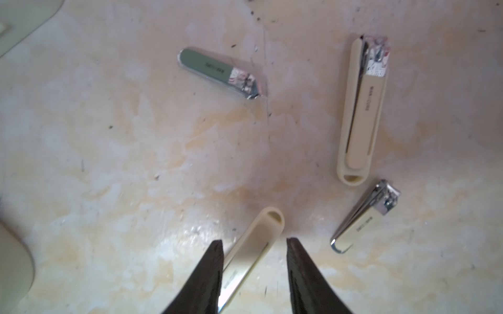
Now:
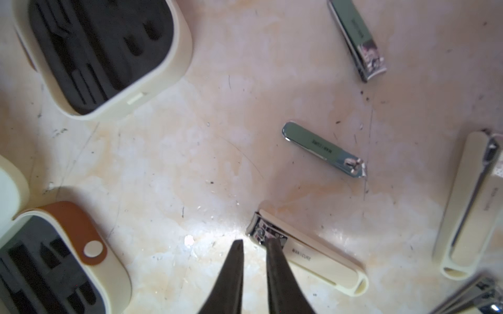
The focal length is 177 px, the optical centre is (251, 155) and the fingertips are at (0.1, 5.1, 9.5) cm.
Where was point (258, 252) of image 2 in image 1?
[172, 194]
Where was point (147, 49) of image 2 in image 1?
out of view
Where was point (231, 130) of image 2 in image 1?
[124, 66]
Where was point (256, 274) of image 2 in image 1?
[171, 219]
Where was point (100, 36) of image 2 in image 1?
out of view
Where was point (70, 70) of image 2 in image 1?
out of view
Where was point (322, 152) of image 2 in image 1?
[216, 74]
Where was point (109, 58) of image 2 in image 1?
out of view
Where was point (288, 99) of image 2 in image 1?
[180, 26]
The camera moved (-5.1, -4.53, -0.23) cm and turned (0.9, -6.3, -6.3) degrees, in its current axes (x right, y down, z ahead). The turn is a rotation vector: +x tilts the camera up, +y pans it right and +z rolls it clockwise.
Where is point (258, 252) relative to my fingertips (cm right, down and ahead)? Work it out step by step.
Same point in image 1: (172, 194)
Lens distortion: small
Corrected for the turn = (172, 194) rotated by (-0.9, 6.3, 6.3) degrees = (190, 188)
Shift in x = 190 - 258 = -68 px
Pixels from centre = 190 - 251 = -61 px
Depth = (focal length * move right - pixels from centre * move ahead) / shift = (177 * (-5.1) - (-61) * (-0.23)) / (-68) = (-902.7 - 14.03) / (-68) = -916.73 / (-68) = 13.5 cm
Right of the camera ~ 0.5 cm
Down from the camera ~ 7.0 cm
From the fingertips = (right, down, depth) - fingertips = (0.5, 7.0, 13.5) - (0.1, 5.1, 9.5) = (0.4, 1.9, 4.0) cm
Is that point where the fingertips would close? no
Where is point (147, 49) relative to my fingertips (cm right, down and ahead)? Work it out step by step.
Same point in image 1: out of view, so can't triangulate
Depth by eye ~ 12.0 cm
Right of the camera ~ -7.1 cm
Down from the camera ~ -6.7 cm
From the fingertips = (right, down, depth) - fingertips = (-7.1, -6.7, 12.0) - (0.1, 5.1, 9.5) = (-7.2, -11.8, 2.5) cm
Is that point where the fingertips would close? no
